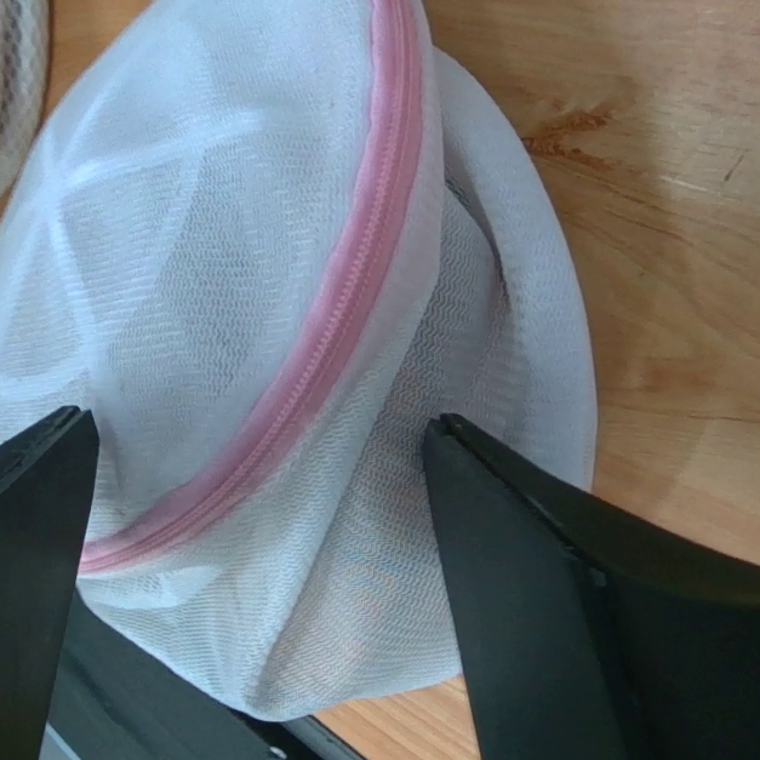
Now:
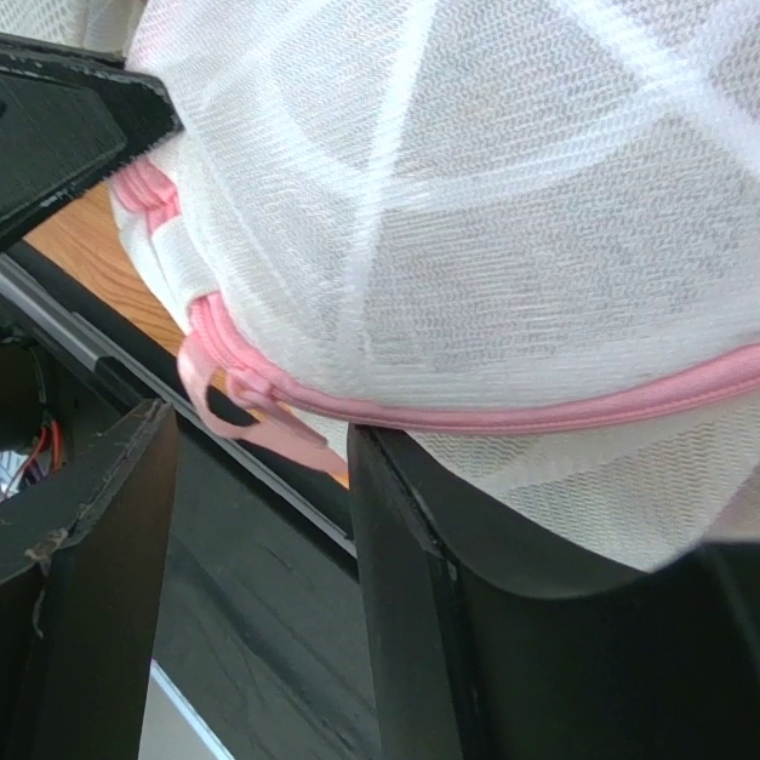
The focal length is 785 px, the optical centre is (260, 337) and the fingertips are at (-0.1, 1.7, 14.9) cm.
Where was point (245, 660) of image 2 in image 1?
[110, 726]
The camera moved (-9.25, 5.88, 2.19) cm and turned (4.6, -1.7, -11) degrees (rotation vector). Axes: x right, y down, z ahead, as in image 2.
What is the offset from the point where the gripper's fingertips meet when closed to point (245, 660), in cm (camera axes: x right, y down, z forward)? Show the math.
Match in image 1: (110, 726)
Lens distortion: small
Without the rotation = (110, 726) rotated by (-4.6, 1.7, 11) degrees = (48, 769)
Parallax in x = 48 − 245 = -197 px
Pixels from centre = 48 − 260 = -212 px
Depth = (focal length × move right − pixels from centre × move ahead) ÷ parallax = (785 × (-9.25) − (-212) × 2.19) ÷ (-197) = (-7261.25 − (-464.28)) ÷ (-197) = -6796.97 ÷ (-197) = 34.5 cm
Right of the camera = (x − centre x) × depth ÷ focal length = (245 − 260) × 34.5 ÷ 785 = -0.7 cm
Down from the camera = (y − centre y) × depth ÷ focal length = (660 − 337) × 34.5 ÷ 785 = 14.2 cm
From the fingertips = (right, down, depth) − fingertips = (-0.7, 14.2, 34.5) − (-0.1, 1.7, 14.9) = (-0.6, 12.5, 19.6) cm
Between the fingers? no
